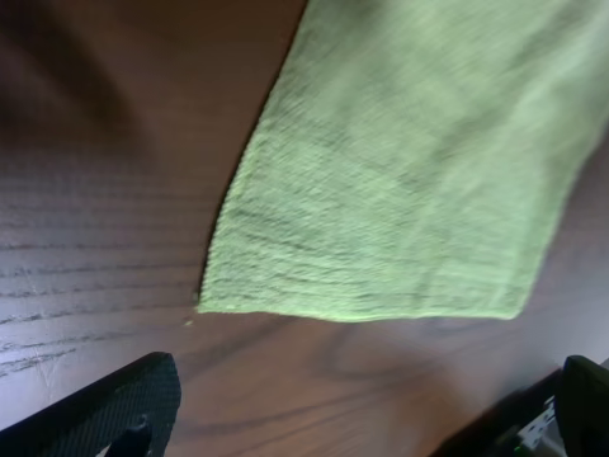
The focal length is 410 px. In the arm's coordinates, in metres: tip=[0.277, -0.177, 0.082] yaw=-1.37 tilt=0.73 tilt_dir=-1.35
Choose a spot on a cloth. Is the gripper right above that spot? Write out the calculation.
Cloth: pixel (443, 102)
Going straight down, the gripper lands at: (199, 236)
Offset right in the picture: about 0.137 m
Offset up in the picture: about 0.040 m
Picture right, in the arm's axes = (cos(yaw), sin(yaw)) = (cos(-1.37), sin(-1.37)) = (0.199, -0.980)
Picture up, in the arm's axes = (-sin(yaw), cos(yaw)) = (0.980, 0.199)
Move = offset right * picture right + offset up * picture up = 0.137 * (0.199, -0.980) + 0.040 * (0.980, 0.199) = (0.066, -0.126) m
Goal = tip + move = (0.277, -0.177) + (0.066, -0.126) = (0.343, -0.303) m
Length of the move = sqrt(0.066^2 + (-0.126)^2) = 0.142 m
Lined up (within 0.02 m)? 0.142 >= 0.02, so no
